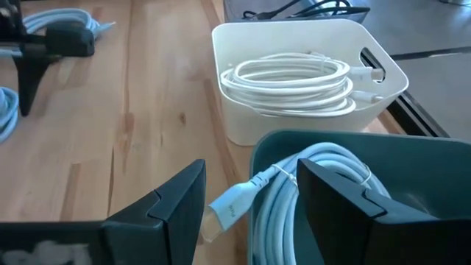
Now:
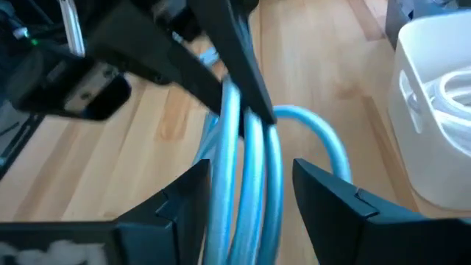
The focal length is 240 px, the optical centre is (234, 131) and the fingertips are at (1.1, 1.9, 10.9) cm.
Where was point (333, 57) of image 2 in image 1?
[186, 51]
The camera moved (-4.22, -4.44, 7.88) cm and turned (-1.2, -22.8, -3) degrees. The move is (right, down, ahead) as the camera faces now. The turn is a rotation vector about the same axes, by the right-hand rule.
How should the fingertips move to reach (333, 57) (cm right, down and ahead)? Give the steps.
Match in image 1: (186, 51)
Lens distortion: small
Without the rotation = (186, 51) rotated by (1.2, 22.8, 3) degrees = (287, 45)
Disparity in x = 287 − 333 = -46 px
Pixels from centre = 287 − 234 = 53 px
Depth = (focal length × move right − pixels from centre × move ahead) / disparity = (240 × (-4.22) − 53 × 7.88) / (-46) = (-1012.8 − 417.64) / (-46) = -1430.44 / (-46) = 31.1 cm
Right of the camera = (x − centre x) × depth / focal length = (333 − 234) × 31.1 / 240 = 12.8 cm
Down from the camera = (y − centre y) × depth / focal length = (57 − 131) × 31.1 / 240 = -9.6 cm
From the fingertips = (right, down, depth) − fingertips = (12.8, -9.6, 31.1) − (1.1, 1.9, 10.9) = (11.7, -11.5, 20.2) cm
Between the fingers? no
